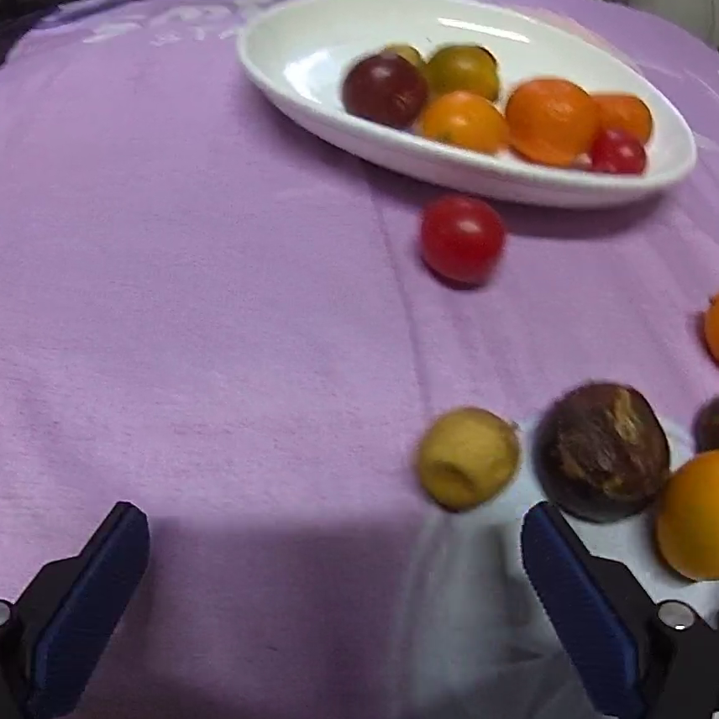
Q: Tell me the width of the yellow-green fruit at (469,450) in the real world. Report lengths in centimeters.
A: 2.6 cm
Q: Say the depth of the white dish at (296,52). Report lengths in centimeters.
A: 25.8 cm
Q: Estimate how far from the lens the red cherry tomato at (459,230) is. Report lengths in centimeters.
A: 16.0 cm
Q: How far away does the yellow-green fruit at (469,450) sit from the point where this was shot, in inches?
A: 4.7 in
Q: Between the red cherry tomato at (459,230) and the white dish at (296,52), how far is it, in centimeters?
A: 18.2 cm
